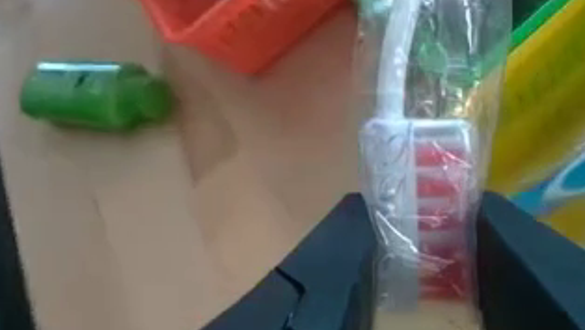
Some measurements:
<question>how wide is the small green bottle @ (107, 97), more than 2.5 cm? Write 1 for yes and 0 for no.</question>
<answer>1</answer>
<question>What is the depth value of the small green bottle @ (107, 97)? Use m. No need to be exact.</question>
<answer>Around 0.33 m.</answer>
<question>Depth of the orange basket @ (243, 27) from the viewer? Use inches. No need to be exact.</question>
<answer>It's 11 in away.</answer>
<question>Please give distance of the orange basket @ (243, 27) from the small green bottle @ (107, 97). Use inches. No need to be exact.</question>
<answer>4 in</answer>
